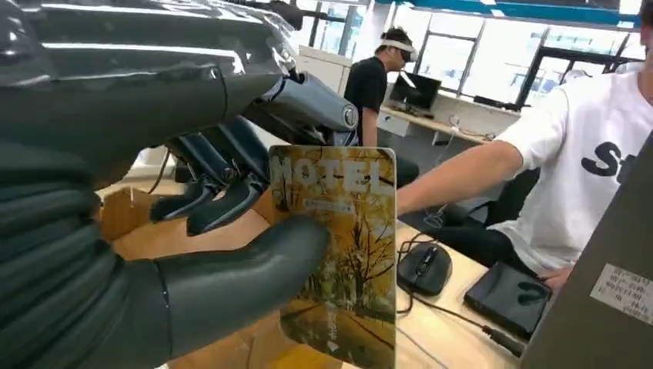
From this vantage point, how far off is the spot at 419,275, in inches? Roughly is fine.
15 in
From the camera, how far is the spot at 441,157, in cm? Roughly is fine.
207 cm
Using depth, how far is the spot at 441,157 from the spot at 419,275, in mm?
1808 mm
